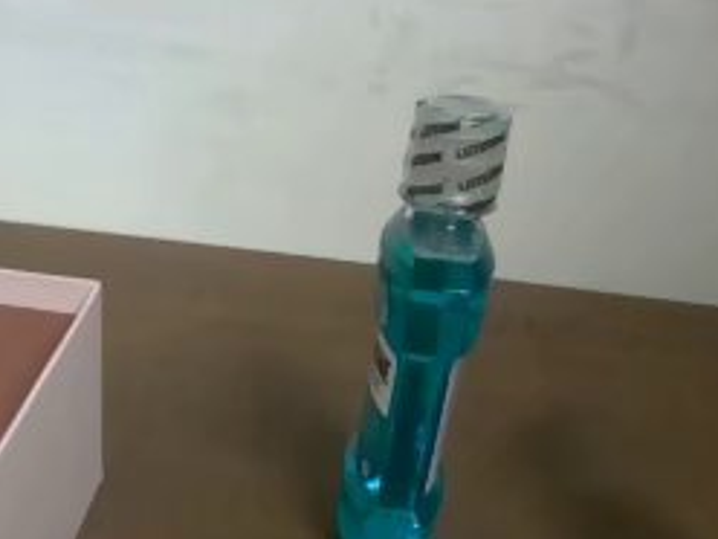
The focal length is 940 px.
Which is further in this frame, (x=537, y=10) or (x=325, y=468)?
(x=537, y=10)

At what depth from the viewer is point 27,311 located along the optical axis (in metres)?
0.35

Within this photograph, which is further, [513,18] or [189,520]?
[513,18]

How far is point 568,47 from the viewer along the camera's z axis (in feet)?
1.90

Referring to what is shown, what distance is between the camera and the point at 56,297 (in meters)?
0.35

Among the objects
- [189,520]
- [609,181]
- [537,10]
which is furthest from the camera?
[609,181]

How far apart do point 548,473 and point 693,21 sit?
11.44 inches

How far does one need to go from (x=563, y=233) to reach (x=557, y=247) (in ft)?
0.03

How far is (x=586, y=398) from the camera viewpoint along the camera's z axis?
508 millimetres

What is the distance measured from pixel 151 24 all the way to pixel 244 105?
0.07 m

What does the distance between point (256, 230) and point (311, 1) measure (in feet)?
0.49

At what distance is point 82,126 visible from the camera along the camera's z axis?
0.60m

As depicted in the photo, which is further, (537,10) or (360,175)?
(360,175)

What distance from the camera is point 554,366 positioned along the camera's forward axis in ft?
1.76

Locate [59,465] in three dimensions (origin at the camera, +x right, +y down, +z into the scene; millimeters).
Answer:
(-105, 68, 316)

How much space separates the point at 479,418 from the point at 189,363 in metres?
0.15

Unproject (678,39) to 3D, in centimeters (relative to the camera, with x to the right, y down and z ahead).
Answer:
(18.4, -13.2, 57.7)

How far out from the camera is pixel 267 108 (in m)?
0.59

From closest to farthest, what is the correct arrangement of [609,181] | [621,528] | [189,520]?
[189,520] < [621,528] < [609,181]

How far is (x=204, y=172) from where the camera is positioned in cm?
61.2

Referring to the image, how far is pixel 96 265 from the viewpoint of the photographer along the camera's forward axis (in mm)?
581

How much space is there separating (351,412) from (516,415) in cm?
8.6

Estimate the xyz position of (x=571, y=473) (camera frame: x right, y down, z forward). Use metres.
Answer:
(0.098, 0.095, 0.442)
